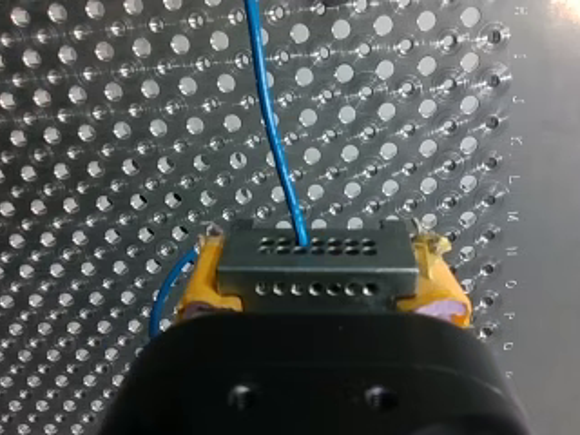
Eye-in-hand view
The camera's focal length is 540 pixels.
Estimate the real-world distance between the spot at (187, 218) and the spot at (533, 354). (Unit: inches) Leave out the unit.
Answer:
8.4
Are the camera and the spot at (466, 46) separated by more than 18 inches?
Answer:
no
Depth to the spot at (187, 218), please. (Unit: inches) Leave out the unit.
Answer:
12.1
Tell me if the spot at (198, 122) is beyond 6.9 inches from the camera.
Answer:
yes
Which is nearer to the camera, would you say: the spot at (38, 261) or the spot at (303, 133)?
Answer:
spot at (303, 133)
